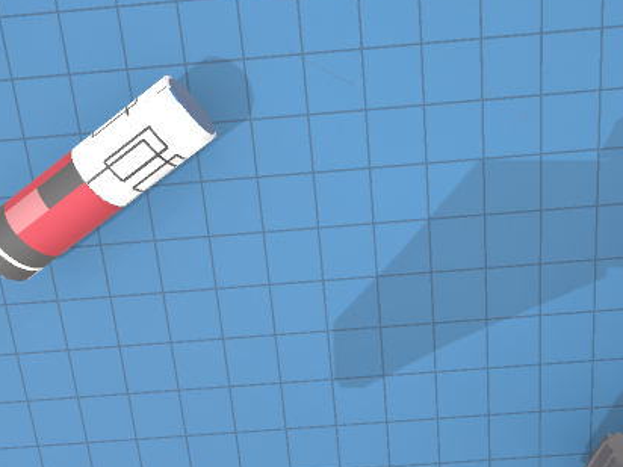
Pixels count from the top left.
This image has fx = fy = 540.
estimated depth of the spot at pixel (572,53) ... 10.6 centimetres
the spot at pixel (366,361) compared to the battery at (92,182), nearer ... the battery at (92,182)
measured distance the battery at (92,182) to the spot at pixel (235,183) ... 2.8 centimetres
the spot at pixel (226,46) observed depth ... 11.0 centimetres
